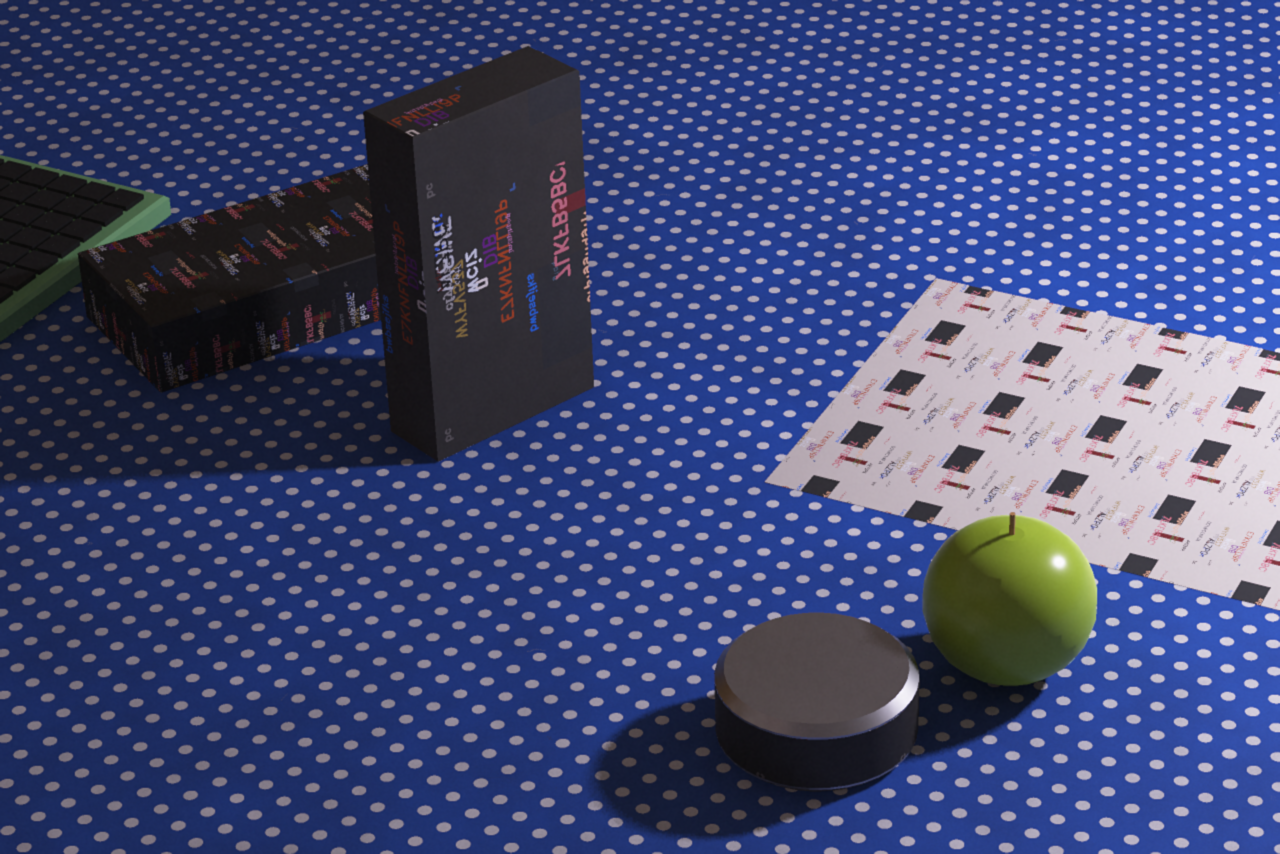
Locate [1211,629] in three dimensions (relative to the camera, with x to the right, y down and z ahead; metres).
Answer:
(0.250, 0.088, 1.414)

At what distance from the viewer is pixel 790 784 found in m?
1.323

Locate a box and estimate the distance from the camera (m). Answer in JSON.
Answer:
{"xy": [238, 281], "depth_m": 1.622}

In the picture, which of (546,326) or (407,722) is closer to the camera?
(407,722)

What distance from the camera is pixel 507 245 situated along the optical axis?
59.83 inches

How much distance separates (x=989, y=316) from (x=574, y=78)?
10.71 inches

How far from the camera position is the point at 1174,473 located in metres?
1.518

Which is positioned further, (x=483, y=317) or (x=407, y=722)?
(x=483, y=317)

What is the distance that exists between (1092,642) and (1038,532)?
7.3 centimetres

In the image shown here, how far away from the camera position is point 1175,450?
153.5 cm

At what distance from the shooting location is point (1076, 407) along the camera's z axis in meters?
1.570

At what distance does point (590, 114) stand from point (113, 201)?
28.3 cm

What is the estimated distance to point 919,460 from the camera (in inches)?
60.41

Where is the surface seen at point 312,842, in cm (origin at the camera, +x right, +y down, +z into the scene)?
(-13.3, 16.8, 131.1)

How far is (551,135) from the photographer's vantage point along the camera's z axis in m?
1.510

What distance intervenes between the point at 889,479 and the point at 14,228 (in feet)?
1.673

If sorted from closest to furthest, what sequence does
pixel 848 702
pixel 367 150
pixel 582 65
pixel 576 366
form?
pixel 848 702 → pixel 367 150 → pixel 576 366 → pixel 582 65

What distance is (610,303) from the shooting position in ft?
5.476
